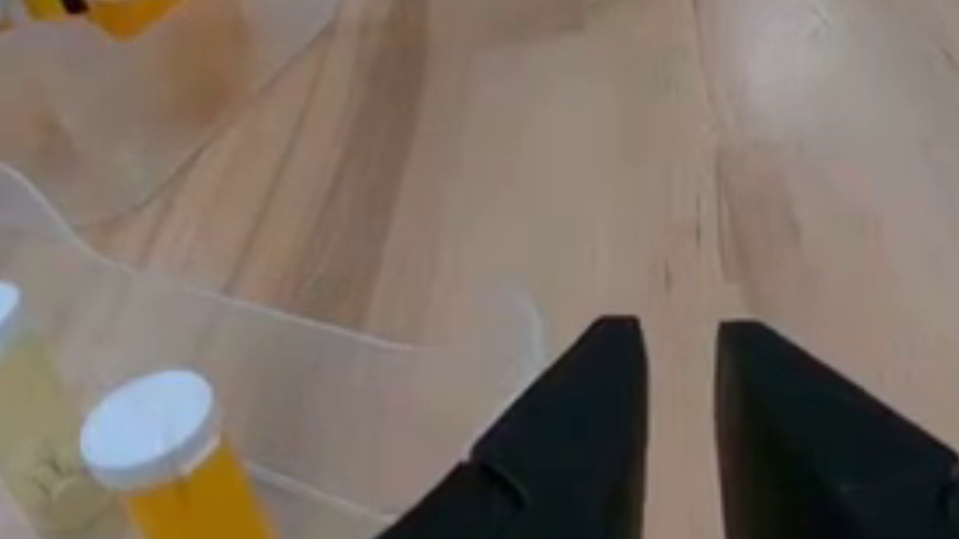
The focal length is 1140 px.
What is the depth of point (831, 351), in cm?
29.8
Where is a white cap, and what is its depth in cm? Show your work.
Location: (152, 425)
Opposite edges: (81, 454), (214, 409)
Size in pixels = √((214 − 81)² + (454 − 409)²) = 140 px
Real size ≈ 2.6 cm
Depth = focal length × real size / size in pixels = 1140 × 2.6 / 140 = 21.2 cm
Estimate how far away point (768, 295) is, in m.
0.32
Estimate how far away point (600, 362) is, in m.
0.09
